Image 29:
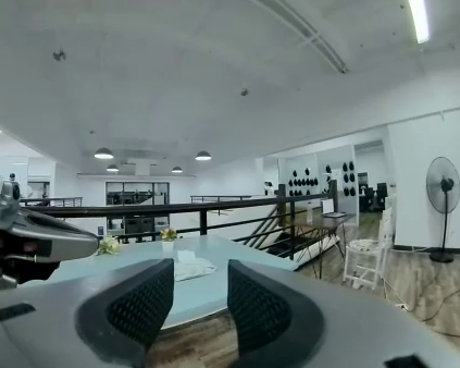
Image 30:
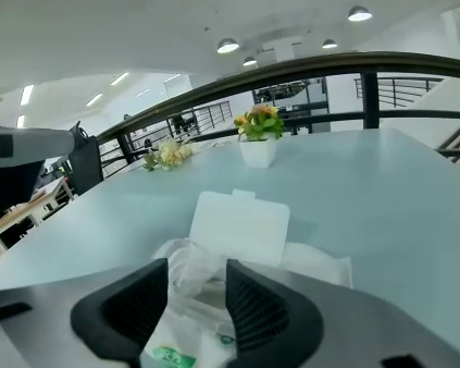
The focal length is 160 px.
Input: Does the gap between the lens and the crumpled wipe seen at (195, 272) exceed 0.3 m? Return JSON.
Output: {"value": false}
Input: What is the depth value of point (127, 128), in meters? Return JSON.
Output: {"value_m": 0.89}
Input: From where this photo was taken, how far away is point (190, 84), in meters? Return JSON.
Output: {"value_m": 4.82}
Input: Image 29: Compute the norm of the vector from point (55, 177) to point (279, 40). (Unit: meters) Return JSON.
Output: {"value_m": 6.87}
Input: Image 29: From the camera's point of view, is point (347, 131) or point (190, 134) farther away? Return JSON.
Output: {"value": "point (190, 134)"}
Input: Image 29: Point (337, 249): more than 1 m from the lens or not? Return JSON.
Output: {"value": true}
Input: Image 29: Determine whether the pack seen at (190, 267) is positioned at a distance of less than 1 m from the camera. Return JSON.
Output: {"value": true}
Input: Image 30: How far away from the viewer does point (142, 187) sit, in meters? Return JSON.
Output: {"value_m": 0.44}
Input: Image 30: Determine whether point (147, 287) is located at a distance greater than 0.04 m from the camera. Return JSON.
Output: {"value": true}
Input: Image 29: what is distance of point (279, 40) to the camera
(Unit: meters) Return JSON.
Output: {"value_m": 2.17}
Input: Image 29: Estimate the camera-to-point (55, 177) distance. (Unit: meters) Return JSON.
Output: {"value_m": 3.49}
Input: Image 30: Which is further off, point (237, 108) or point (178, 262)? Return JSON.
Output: {"value": "point (237, 108)"}
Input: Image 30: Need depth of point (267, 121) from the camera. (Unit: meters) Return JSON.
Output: {"value_m": 0.33}
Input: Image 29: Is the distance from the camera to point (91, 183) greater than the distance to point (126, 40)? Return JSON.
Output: {"value": true}
